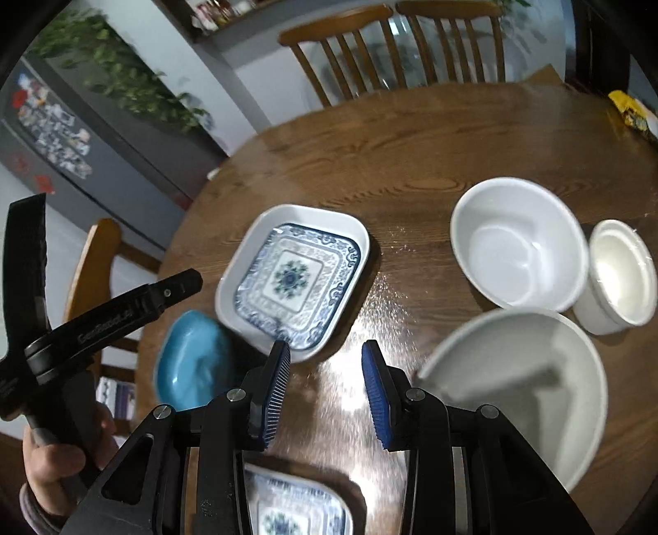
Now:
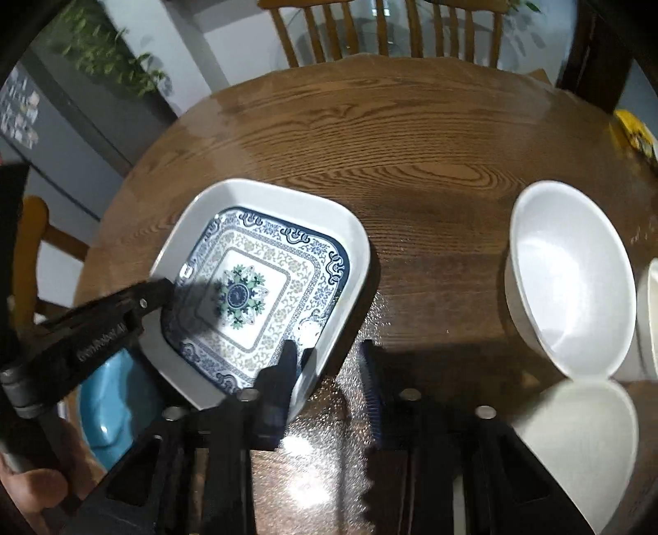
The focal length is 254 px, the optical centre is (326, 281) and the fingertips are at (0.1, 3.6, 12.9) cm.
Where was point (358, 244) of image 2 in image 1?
[364, 241]
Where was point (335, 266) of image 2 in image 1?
[352, 255]
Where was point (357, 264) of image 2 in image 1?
[364, 253]
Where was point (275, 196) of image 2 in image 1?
[312, 214]
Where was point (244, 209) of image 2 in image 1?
[292, 224]
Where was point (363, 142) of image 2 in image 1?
[372, 170]
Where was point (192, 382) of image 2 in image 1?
[258, 338]
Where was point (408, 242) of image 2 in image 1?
[400, 237]
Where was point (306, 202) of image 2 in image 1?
[332, 217]
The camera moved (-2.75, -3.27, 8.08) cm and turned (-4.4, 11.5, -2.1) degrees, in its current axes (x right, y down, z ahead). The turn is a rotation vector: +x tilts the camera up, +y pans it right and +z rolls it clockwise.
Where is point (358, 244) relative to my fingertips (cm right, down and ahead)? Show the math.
Same point in image 1: (364, 241)
Lens distortion: small
Corrected for the turn = (364, 241) rotated by (4.4, -11.5, 2.1) degrees = (315, 222)
Shift in x = 315 − 358 = -43 px
Pixels from centre = 315 − 326 = -11 px
Depth = (focal length × move right − pixels from centre × move ahead) ÷ shift = (254 × (-2.75) − (-11) × 8.08) ÷ (-43) = (-698.5 − (-88.88)) ÷ (-43) = -609.62 ÷ (-43) = 14.2 cm
Right of the camera = (x − centre x) × depth ÷ focal length = (358 − 326) × 14.2 ÷ 254 = 1.8 cm
Down from the camera = (y − centre y) × depth ÷ focal length = (244 − 281) × 14.2 ÷ 254 = -2.1 cm
Offset = (right, down, depth) − fingertips = (1.8, -2.1, 14.2) − (0.1, 3.6, 12.9) = (1.7, -5.7, 1.3) cm
Is that point where the fingertips would close? no
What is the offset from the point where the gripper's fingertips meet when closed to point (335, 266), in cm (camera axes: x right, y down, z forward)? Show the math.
Same point in image 1: (352, 255)
Lens distortion: small
Corrected for the turn = (352, 255) rotated by (4.4, -11.5, 2.1) degrees = (302, 235)
Shift in x = 302 − 335 = -33 px
Pixels from centre = 302 − 326 = -24 px
Depth = (focal length × move right − pixels from centre × move ahead) ÷ shift = (254 × (-2.75) − (-24) × 8.08) ÷ (-33) = (-698.5 − (-193.92)) ÷ (-33) = -504.58 ÷ (-33) = 15.3 cm
Right of the camera = (x − centre x) × depth ÷ focal length = (335 − 326) × 15.3 ÷ 254 = 0.5 cm
Down from the camera = (y − centre y) × depth ÷ focal length = (266 − 281) × 15.3 ÷ 254 = -0.9 cm
Offset = (right, down, depth) − fingertips = (0.5, -0.9, 15.3) − (0.1, 3.6, 12.9) = (0.4, -4.5, 2.4) cm
Is that point where the fingertips would close? no
